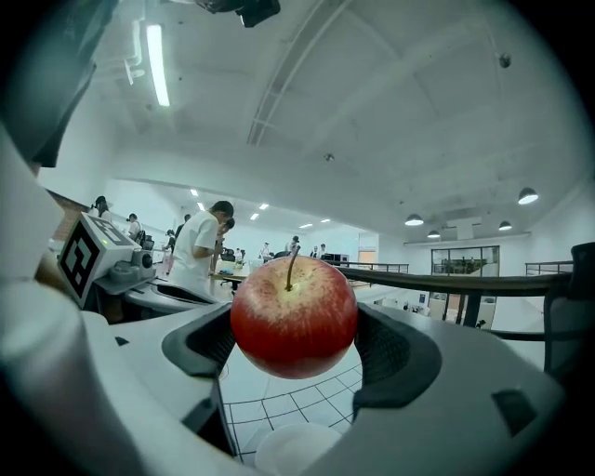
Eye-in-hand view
How far does the camera sit from the point at (x=210, y=175)? Round it. Use a full sentence.
Answer:
The point at (x=210, y=175) lies at roughly 2.4 m from the camera.
Pick the nearer of the point at (x=204, y=142) and the point at (x=312, y=238). Use a full sentence.
Answer:
Depth-wise, of the point at (x=204, y=142) and the point at (x=312, y=238), the nearer is the point at (x=204, y=142).
Less than 5 m between the lens and the point at (x=200, y=146)?
Answer:
yes
So how far away from us is the point at (x=386, y=171) in this picture? Round it. Use a full sentence.
Answer:
From where the picture was taken, the point at (x=386, y=171) is about 3.1 m away.
depth of the point at (x=401, y=152)
Round it. Use a full sentence.
Answer:
The range from the camera to the point at (x=401, y=152) is 2.4 m.
please estimate depth for the point at (x=389, y=222)
Round it. Use a full sentence.
Answer:
The distance between the lens and the point at (x=389, y=222) is 4.6 m.
